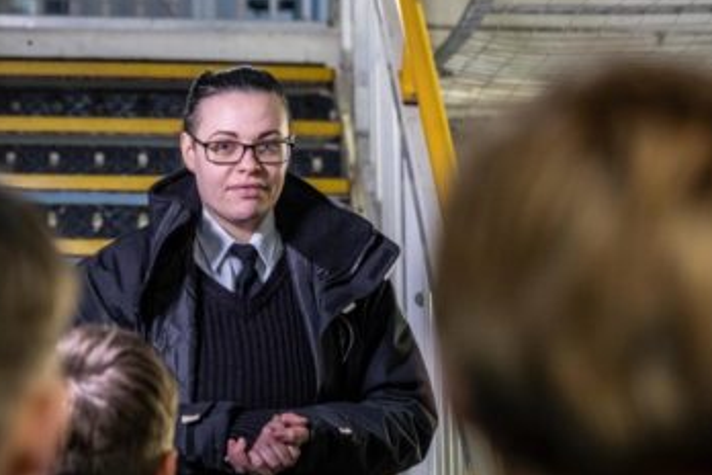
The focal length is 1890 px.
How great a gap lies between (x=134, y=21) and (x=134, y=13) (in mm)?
2024

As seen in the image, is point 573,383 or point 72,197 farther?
point 72,197

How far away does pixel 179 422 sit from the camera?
328 centimetres

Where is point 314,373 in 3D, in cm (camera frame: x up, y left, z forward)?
(-26, 8, 354)

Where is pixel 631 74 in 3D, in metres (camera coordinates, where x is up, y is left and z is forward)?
(0.10, -0.17, 1.18)

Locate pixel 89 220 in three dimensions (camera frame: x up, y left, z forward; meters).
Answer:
(0.06, 0.92, 6.49)

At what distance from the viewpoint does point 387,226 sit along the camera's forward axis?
5.65 metres

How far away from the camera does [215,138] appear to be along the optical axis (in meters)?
3.72

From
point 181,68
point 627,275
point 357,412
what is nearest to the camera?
point 627,275

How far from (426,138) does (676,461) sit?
11.8ft

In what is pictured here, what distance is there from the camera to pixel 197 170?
3.71 metres

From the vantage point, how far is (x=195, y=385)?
3502mm

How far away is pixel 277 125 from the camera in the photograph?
3.79 metres

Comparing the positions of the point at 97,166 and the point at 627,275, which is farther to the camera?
the point at 97,166

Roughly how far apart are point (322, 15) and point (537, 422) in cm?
802

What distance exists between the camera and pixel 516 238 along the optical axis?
111 cm

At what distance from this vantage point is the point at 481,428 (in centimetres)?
117

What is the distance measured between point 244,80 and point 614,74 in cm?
272

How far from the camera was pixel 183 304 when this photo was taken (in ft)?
11.6

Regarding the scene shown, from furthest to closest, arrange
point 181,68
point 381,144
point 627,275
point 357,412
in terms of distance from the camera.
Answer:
point 181,68, point 381,144, point 357,412, point 627,275

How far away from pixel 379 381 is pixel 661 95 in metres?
2.44

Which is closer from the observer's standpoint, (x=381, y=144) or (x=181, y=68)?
(x=381, y=144)

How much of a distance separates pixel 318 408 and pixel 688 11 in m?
3.51
